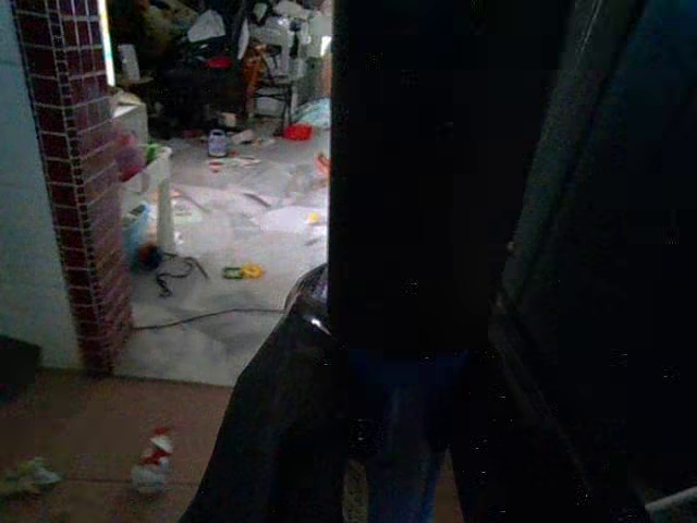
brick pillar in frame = yes
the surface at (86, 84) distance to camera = 87.1cm
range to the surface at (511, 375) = 6.3cm
